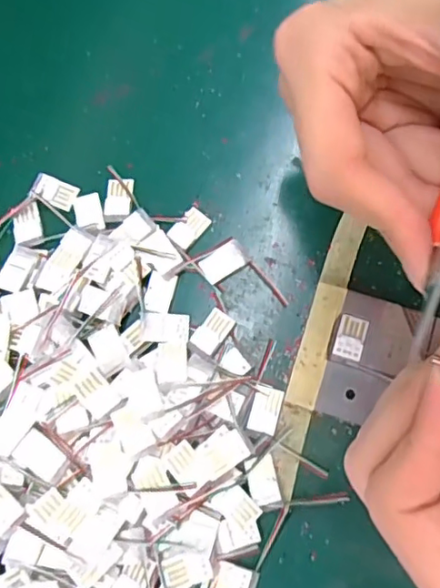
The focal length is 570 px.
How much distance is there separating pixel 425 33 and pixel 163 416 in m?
0.164

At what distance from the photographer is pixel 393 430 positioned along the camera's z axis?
161 mm

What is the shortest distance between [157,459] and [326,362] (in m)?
0.074

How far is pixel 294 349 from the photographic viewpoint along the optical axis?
24.1 centimetres

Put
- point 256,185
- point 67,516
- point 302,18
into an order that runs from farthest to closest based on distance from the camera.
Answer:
point 256,185 → point 67,516 → point 302,18

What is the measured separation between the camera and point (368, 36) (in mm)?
159

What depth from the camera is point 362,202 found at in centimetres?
15.9

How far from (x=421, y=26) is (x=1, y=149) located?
19.7 cm

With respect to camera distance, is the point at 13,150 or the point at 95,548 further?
the point at 13,150

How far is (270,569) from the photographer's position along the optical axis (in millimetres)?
229

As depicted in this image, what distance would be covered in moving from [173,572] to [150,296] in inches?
4.03

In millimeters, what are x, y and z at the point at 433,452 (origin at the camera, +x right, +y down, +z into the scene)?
(54, 39, 144)

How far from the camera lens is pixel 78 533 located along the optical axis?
0.732ft

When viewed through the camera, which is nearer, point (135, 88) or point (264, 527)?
point (264, 527)

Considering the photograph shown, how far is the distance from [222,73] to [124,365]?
140 millimetres

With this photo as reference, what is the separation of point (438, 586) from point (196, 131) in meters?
0.197

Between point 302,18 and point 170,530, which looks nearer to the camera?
point 302,18

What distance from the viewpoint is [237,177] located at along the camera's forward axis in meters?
0.255

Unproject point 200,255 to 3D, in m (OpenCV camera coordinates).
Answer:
(-0.008, -0.017, 0.249)

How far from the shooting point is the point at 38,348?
237 millimetres

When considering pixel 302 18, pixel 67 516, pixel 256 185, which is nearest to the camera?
pixel 302 18

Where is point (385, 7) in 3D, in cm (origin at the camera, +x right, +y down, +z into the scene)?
(4.9, -8.5, 15.7)

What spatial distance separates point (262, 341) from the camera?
243 millimetres
